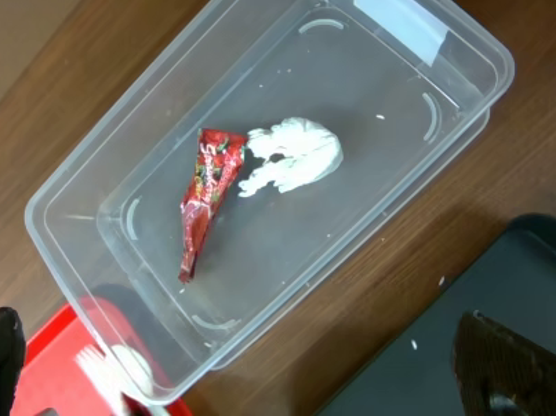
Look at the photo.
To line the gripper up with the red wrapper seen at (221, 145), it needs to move 1.6 cm to the left.
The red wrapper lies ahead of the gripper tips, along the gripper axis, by 28.8 cm.
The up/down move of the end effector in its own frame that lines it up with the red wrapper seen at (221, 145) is 7.3 cm down.
